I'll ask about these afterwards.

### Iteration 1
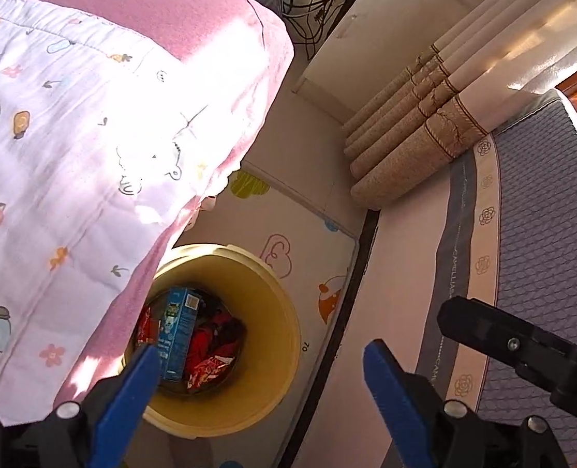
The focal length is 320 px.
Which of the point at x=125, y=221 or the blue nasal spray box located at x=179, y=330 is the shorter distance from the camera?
the point at x=125, y=221
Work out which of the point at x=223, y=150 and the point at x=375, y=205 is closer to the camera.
the point at x=223, y=150

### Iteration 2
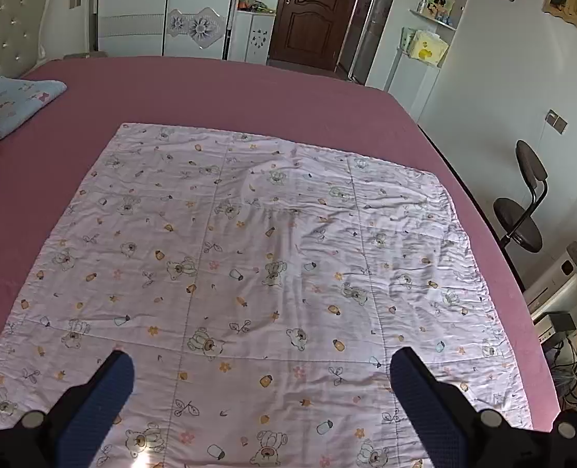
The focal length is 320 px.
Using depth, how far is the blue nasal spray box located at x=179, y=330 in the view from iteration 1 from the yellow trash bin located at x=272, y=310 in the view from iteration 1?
18.5 cm
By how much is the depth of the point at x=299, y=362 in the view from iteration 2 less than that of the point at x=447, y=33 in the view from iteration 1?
11.2 cm
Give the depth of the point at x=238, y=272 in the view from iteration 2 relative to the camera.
58.9 cm
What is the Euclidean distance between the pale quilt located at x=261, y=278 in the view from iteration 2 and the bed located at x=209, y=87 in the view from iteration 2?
97.1 cm
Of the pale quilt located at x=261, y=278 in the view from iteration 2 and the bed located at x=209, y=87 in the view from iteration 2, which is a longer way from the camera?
the bed
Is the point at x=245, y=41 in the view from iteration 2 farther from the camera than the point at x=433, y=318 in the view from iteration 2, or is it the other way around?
the point at x=245, y=41 in the view from iteration 2
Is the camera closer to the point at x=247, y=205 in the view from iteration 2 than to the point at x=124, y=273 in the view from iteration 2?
no
